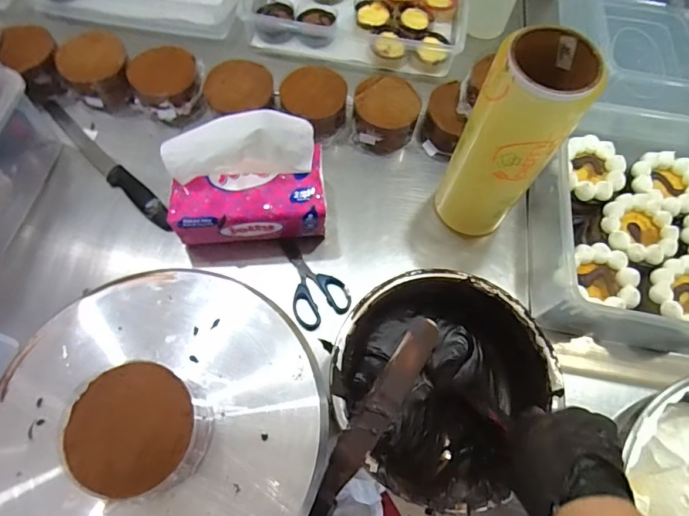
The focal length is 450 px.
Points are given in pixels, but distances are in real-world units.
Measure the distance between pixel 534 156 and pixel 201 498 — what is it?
1.471 feet

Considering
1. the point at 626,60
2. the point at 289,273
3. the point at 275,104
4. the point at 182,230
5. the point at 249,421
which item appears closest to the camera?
the point at 249,421

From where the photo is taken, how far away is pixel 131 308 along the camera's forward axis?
433 mm

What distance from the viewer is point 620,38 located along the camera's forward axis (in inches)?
29.79

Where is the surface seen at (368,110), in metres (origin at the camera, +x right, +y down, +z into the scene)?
(0.034, -0.209, 0.635)

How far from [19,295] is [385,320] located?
463 mm

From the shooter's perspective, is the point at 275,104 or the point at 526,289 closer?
the point at 526,289

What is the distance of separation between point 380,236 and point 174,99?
1.157 feet

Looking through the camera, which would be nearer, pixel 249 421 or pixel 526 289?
pixel 249 421

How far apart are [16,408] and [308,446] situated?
254 mm

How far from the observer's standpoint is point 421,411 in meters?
0.521

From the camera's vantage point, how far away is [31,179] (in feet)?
2.013

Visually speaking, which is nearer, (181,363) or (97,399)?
(97,399)

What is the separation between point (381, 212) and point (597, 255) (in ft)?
0.913

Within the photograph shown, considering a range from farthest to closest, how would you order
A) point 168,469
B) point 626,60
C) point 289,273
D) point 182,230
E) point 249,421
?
point 626,60 > point 289,273 > point 182,230 > point 249,421 > point 168,469

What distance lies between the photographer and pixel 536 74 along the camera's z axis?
459mm

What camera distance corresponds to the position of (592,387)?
562mm

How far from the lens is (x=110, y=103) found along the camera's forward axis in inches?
26.49

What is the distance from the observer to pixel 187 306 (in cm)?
43.8

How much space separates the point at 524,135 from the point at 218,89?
421mm

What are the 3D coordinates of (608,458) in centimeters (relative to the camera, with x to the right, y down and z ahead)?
(18.3, 13.9, 31.0)

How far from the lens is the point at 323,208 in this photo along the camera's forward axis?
0.540 metres

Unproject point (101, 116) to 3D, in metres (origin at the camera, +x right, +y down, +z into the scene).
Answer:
(-0.364, -0.213, 0.674)
